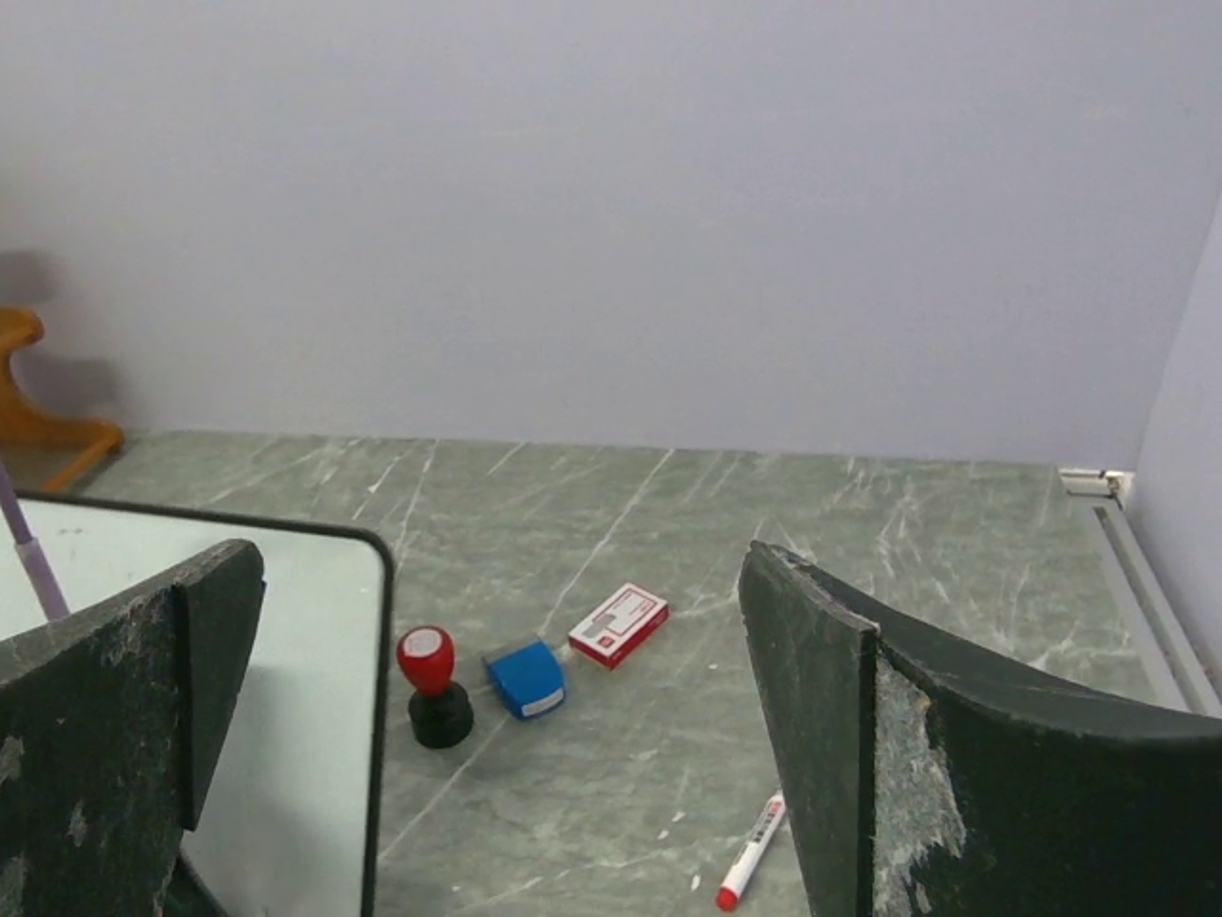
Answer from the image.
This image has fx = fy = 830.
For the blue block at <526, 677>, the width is 4 cm.
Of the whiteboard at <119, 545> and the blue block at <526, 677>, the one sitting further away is the blue block.
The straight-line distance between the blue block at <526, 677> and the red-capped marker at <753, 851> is 17 cm.
